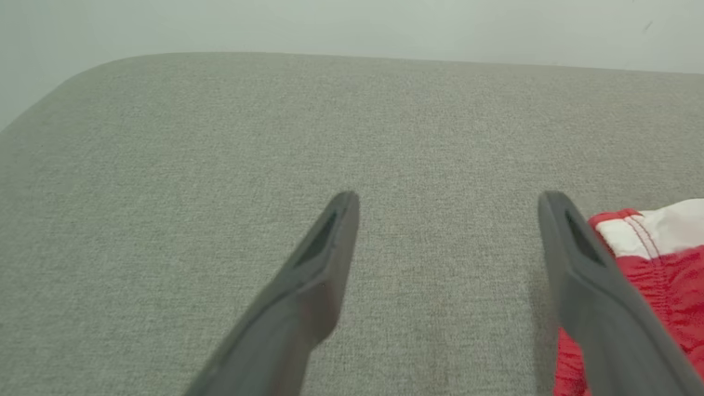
Work out how far the surface at (8, 64) is from the surface at (497, 267). (Unit: mm) Just the number.
716
ok so the surface at (8, 64) and the surface at (497, 267), which one is further away from the camera in this shot
surface at (8, 64)
Estimate the distance from the camera to the surface at (500, 74). (Unit: mm) Just the number.
398
What's the distance to the surface at (634, 36) from the camera position? (Unit: mm) Just the number.
534
Which lies at a shorter distance from the camera: the surface at (703, 160) or the surface at (75, 139)?
surface at (703, 160)
Can you tell how far the surface at (508, 284) is from the camera? (Unit: mm) Just the number.
219
